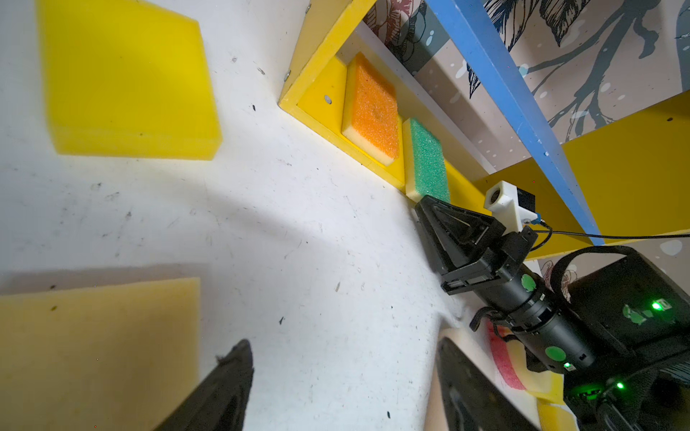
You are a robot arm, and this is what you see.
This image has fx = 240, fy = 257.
In a Ken Burns effect going from the pale yellow sponge at column 130, row 103 to the green sponge at column 422, row 153, does the view drift right or left? -> right
If an editor dragged the two together until they overlapped, respecting occlusion by depth, which of the pale yellow sponge at column 130, row 103 or the green sponge at column 422, row 153 would get covered? -> the green sponge
A crop window is centered on the salmon sponge at column 370, row 114. To re-center it on the pale yellow sponge at column 130, row 103, which way should it slide, right or left? -> left
Suppose a person claims the pale yellow sponge at column 130, row 103 is farther from the lens than the salmon sponge at column 370, row 114. Is that person wrong or right? -> wrong
